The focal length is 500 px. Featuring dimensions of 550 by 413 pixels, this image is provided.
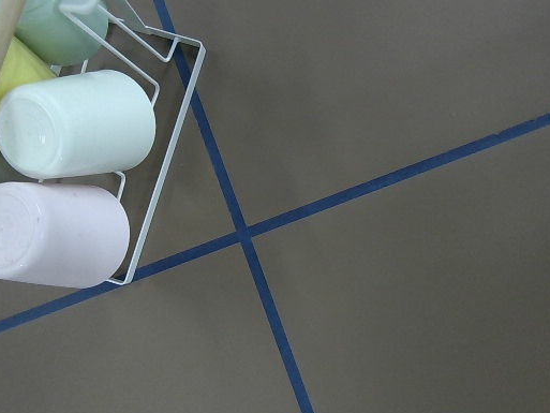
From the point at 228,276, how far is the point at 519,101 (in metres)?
0.29

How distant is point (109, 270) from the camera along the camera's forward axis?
35.0 centimetres

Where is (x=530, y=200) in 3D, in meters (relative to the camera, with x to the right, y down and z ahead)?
(0.214, -0.005, 0.420)

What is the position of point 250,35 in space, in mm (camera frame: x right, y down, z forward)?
(-22, -155, 451)

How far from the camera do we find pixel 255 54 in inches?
17.69

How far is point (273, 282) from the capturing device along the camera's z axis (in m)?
0.43

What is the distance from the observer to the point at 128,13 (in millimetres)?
423

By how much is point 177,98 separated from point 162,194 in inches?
3.50

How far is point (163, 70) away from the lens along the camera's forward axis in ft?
1.49

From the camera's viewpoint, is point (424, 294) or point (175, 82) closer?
point (424, 294)

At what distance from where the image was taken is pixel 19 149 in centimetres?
30.0

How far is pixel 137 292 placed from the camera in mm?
443

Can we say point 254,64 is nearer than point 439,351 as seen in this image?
No

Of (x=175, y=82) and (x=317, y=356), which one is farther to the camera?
(x=175, y=82)

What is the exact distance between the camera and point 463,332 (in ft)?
1.37

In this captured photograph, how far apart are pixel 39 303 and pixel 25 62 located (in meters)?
0.23

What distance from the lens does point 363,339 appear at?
423 mm

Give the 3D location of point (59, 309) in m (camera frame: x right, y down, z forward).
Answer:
(-0.194, 0.093, 0.447)

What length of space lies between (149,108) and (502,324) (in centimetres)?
32.9

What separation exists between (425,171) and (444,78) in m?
0.08

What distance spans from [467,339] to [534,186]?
0.459 feet
